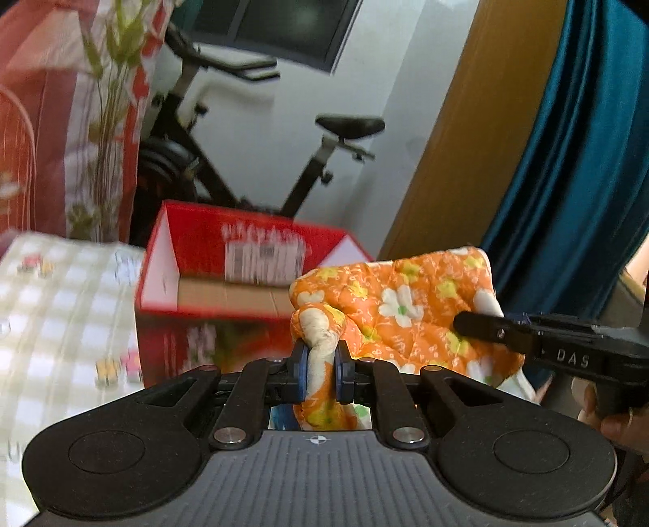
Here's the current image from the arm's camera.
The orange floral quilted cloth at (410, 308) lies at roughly 21.0 centimeters from the camera.
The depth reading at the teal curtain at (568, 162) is 64.8 centimeters.
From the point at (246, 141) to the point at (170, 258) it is 99.8 centimeters.
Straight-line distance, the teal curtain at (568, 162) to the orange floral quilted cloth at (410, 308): 90.3 centimeters.
